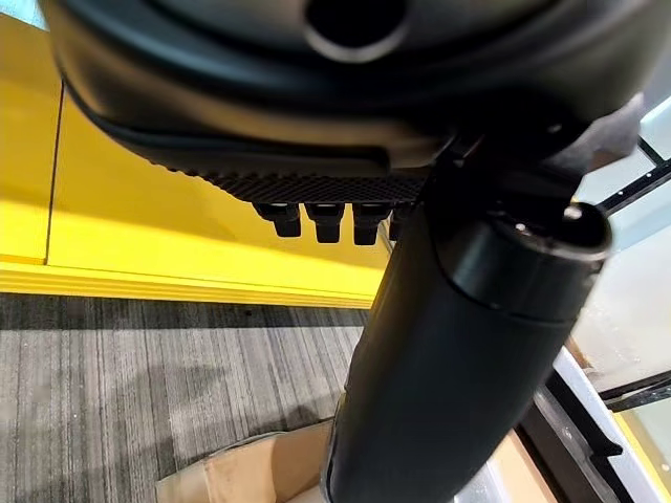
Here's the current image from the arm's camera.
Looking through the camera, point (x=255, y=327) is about 0.735 m away.
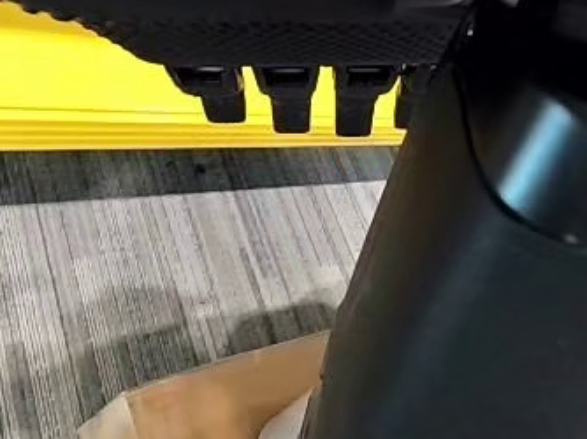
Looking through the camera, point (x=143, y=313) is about 0.647 m away.
